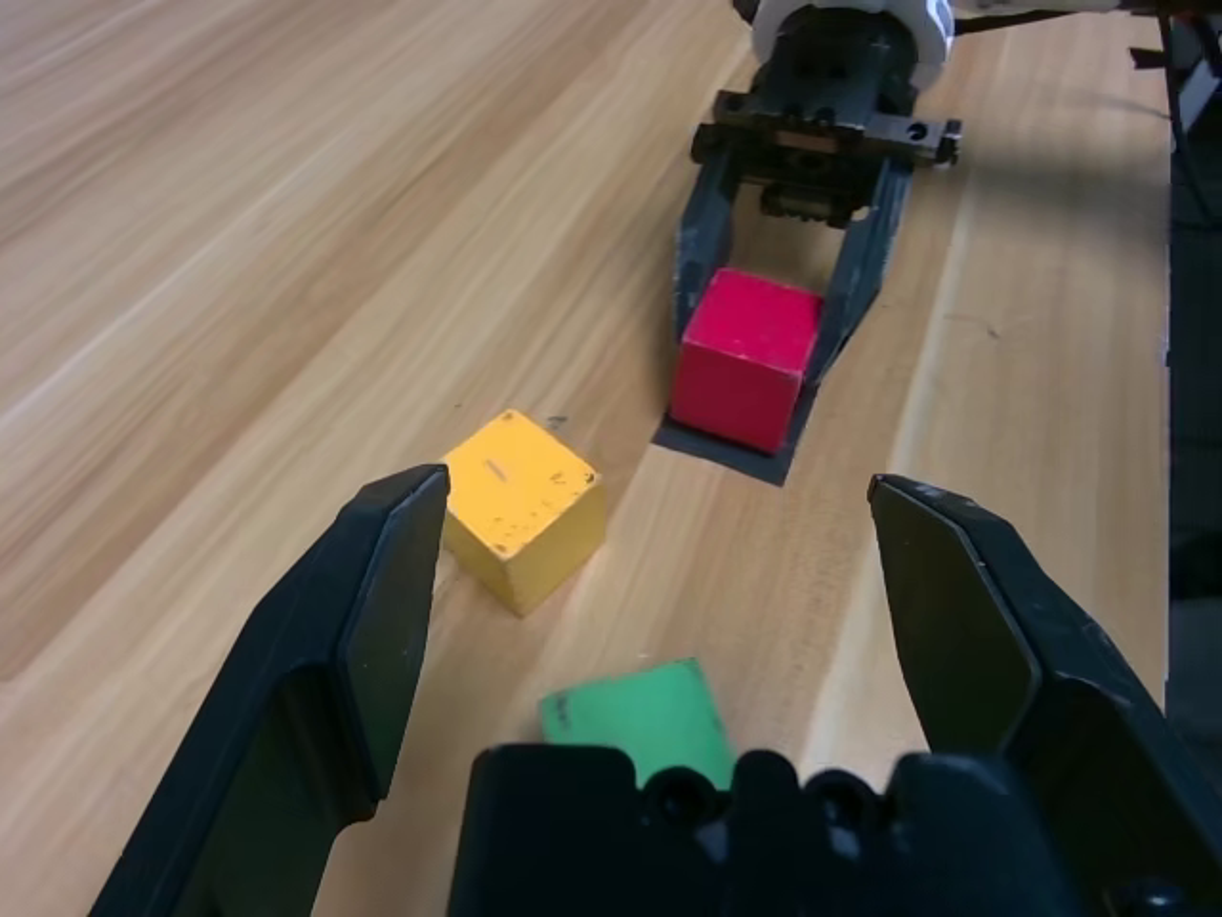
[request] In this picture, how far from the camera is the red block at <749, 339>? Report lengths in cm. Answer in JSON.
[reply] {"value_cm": 24.0}
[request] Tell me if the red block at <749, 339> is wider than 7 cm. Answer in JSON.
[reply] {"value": false}
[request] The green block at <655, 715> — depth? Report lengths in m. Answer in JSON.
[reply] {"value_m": 0.172}
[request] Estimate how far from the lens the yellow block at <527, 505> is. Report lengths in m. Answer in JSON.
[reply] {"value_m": 0.209}
